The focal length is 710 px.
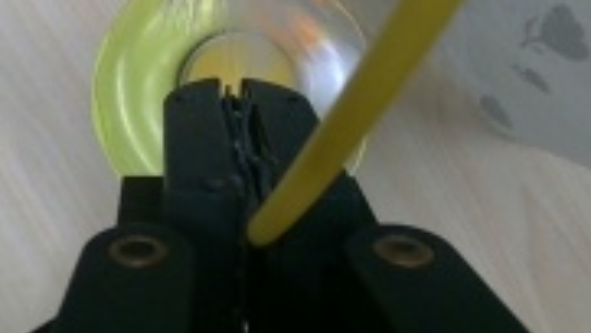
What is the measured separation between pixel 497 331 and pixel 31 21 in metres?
0.298

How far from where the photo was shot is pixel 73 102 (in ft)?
1.069

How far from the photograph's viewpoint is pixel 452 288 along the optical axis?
0.072 m

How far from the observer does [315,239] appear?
0.084 metres

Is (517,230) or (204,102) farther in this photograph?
(517,230)

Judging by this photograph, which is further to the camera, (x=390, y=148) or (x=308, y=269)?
(x=390, y=148)

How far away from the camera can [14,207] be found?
0.331 meters

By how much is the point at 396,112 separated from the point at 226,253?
27.4cm

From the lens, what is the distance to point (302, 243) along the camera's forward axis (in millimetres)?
83

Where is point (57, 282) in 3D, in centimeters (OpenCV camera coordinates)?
(-11.8, 5.8, 34.1)

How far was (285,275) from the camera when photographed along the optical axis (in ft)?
0.270

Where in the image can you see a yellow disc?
(132, 86)

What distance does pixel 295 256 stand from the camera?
0.271 feet

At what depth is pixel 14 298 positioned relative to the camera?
33.9 cm

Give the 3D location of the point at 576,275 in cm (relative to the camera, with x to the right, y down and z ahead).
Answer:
(13.3, 5.2, 38.0)

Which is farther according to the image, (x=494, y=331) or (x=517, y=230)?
(x=517, y=230)

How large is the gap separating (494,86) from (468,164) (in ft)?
0.185

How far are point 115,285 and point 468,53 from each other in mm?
268
